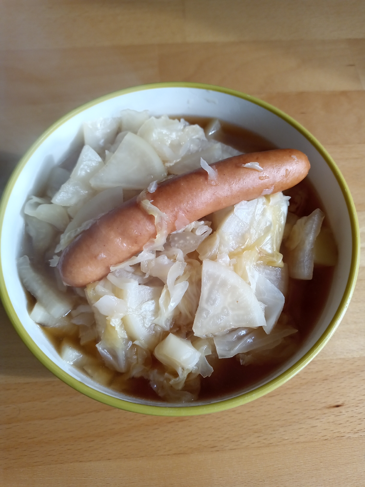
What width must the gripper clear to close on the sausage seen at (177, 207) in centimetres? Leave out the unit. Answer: 2.2
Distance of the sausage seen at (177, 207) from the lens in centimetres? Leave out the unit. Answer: 22.8
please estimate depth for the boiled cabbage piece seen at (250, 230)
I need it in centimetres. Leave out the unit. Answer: 24.4
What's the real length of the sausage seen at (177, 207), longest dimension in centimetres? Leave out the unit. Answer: 13.0
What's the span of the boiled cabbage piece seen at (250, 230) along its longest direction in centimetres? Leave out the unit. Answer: 5.0
